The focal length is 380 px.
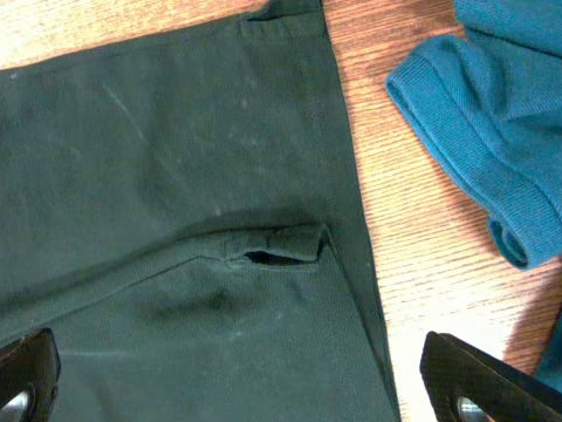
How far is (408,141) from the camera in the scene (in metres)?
0.202

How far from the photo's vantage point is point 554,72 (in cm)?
18.7

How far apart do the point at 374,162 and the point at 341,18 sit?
7.6 cm

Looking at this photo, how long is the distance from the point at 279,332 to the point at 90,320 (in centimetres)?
10.1

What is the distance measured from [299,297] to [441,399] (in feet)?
0.370

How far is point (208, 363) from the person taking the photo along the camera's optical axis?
0.651 feet

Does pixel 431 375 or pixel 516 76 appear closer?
pixel 431 375

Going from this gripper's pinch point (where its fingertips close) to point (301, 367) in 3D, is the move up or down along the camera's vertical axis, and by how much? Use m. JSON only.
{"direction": "down", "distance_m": 0.048}

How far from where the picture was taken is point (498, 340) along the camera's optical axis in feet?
0.684

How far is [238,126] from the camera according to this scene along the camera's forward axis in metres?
0.195

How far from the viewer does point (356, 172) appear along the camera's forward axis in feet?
0.656

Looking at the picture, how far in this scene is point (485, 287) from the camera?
207mm

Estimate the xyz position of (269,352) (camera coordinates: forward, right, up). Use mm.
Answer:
(200, -6, -74)

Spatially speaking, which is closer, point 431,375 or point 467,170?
point 431,375

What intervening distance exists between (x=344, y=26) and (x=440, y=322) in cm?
16.2

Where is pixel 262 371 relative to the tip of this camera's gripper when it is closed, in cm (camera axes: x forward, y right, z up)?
(10.6, -0.1, -5.0)

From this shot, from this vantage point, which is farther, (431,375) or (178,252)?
(178,252)

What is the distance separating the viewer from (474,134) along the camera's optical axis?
19.5 centimetres

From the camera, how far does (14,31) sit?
18.6 centimetres

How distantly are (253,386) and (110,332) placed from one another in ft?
0.267

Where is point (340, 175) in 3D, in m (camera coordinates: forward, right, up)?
(0.199, 0.030, 0.018)

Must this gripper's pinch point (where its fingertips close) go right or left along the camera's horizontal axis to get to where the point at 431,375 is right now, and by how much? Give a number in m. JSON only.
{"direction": "right", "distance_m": 0.045}

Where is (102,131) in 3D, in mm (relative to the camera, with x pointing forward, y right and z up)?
(191, -94, 42)

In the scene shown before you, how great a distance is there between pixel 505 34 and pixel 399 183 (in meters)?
0.082

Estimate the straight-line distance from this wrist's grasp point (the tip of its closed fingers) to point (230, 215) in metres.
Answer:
0.109
